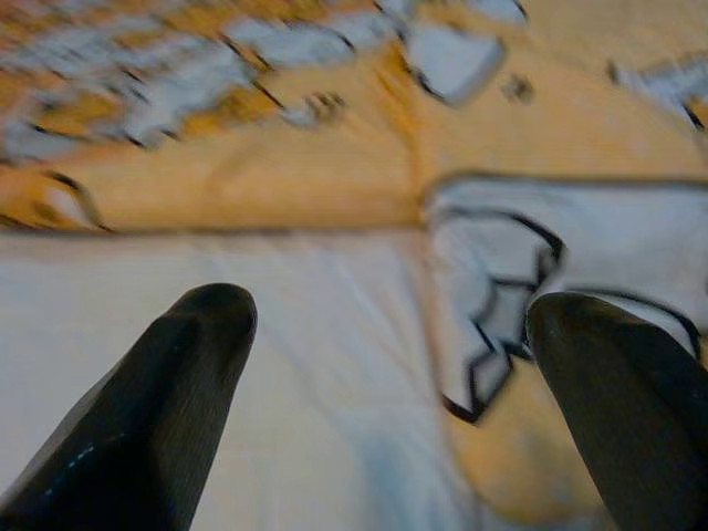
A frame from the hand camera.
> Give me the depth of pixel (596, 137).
304 mm
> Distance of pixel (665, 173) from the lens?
285 mm
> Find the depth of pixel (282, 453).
239 mm
